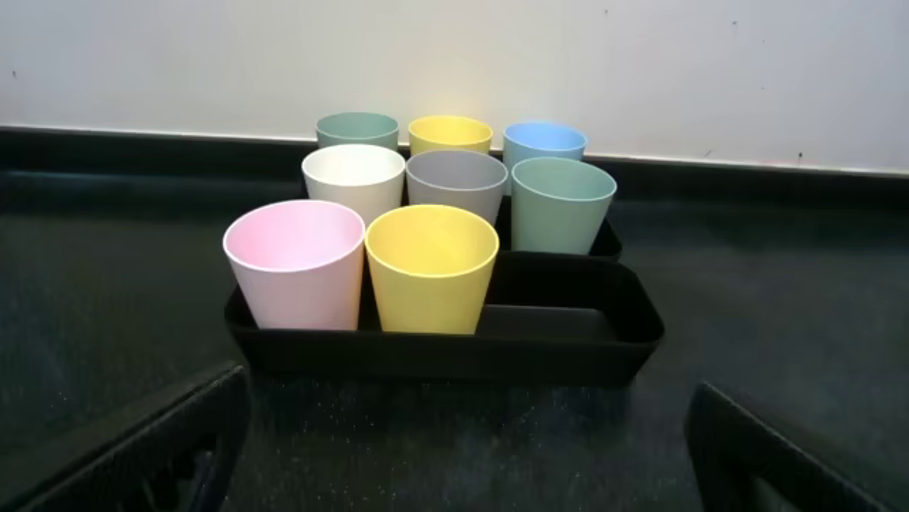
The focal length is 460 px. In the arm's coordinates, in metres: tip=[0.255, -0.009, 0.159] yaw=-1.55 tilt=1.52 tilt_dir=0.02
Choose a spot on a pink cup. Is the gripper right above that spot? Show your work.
Pink cup: pixel (294, 241)
Where the gripper would land: below the image
Error right in the image ≈ -0.102 m
Error up in the image ≈ 0.183 m
Image right, in the arm's axes = (cos(yaw), sin(yaw)) = (cos(-1.55), sin(-1.55)) = (0.021, -1.000)
Image up, in the arm's axes = (-sin(yaw), cos(yaw)) = (1.000, 0.021)
Move = error right × image right + error up × image up = -0.102 × (0.021, -1.000) + 0.183 × (1.000, 0.021) = (0.181, 0.106) m
Goal = tip + move = (0.255, -0.009) + (0.181, 0.106) = (0.436, 0.097) m
Length of the move = √(0.181² + 0.106²) = 0.210 m
Lined up (within 0.02 m)? 0.210 ≥ 0.02, so no
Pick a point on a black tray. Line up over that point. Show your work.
Black tray: pixel (557, 305)
Where the gripper would land: below the image
Error right in the image ≈ 0.076 m
Error up in the image ≈ 0.215 m
Image right, in the arm's axes = (cos(yaw), sin(yaw)) = (cos(-1.55), sin(-1.55)) = (0.021, -1.000)
Image up, in the arm's axes = (-sin(yaw), cos(yaw)) = (1.000, 0.021)
Move = error right × image right + error up × image up = 0.076 × (0.021, -1.000) + 0.215 × (1.000, 0.021) = (0.217, -0.071) m
Goal = tip + move = (0.255, -0.009) + (0.217, -0.071) = (0.472, -0.080) m
Length of the move = √(0.217² + (-0.071)²) = 0.228 m
Lined up before the move (within 0.02 m)? 0.228 ≥ 0.02, so no
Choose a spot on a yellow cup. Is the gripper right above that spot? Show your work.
Yellow cup: pixel (431, 241)
Where the gripper would land: below the image
Error right in the image ≈ -0.018 m
Error up in the image ≈ 0.193 m
Image right, in the arm's axes = (cos(yaw), sin(yaw)) = (cos(-1.55), sin(-1.55)) = (0.021, -1.000)
Image up, in the arm's axes = (-sin(yaw), cos(yaw)) = (1.000, 0.021)
Move = error right × image right + error up × image up = -0.018 × (0.021, -1.000) + 0.193 × (1.000, 0.021) = (0.193, 0.022) m
Goal = tip + move = (0.255, -0.009) + (0.193, 0.022) = (0.448, 0.013) m
Length of the move = √(0.193² + 0.022²) = 0.194 m
Lined up (within 0.02 m)? 0.194 ≥ 0.02, so no
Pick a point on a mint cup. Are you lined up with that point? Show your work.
Mint cup: pixel (554, 199)
Where the gripper would land: below the image
Error right in the image ≈ 0.063 m
Error up in the image ≈ 0.231 m
Image right, in the arm's axes = (cos(yaw), sin(yaw)) = (cos(-1.55), sin(-1.55)) = (0.021, -1.000)
Image up, in the arm's axes = (-sin(yaw), cos(yaw)) = (1.000, 0.021)
Move = error right × image right + error up × image up = 0.063 × (0.021, -1.000) + 0.231 × (1.000, 0.021) = (0.232, -0.058) m
Goal = tip + move = (0.255, -0.009) + (0.232, -0.058) = (0.487, -0.067) m
Length of the move = √(0.232² + (-0.058)²) = 0.239 m
Lined up (within 0.02 m)? 0.239 ≥ 0.02, so no
